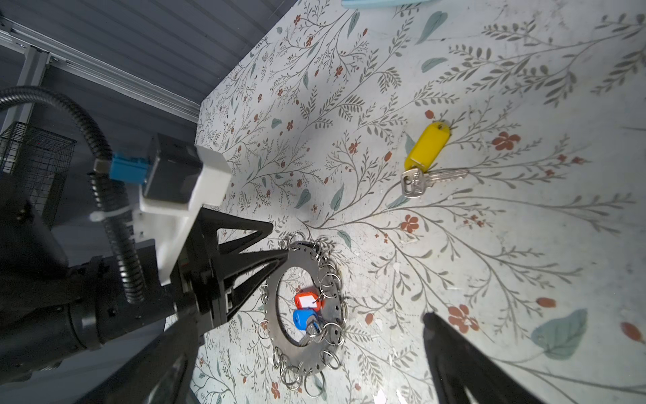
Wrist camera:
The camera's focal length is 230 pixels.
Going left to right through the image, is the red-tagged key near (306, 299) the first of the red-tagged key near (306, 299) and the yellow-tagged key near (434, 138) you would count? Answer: Yes
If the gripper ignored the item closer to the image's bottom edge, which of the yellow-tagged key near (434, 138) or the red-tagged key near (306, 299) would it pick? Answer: The yellow-tagged key
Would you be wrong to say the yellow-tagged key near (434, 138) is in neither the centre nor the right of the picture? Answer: Yes
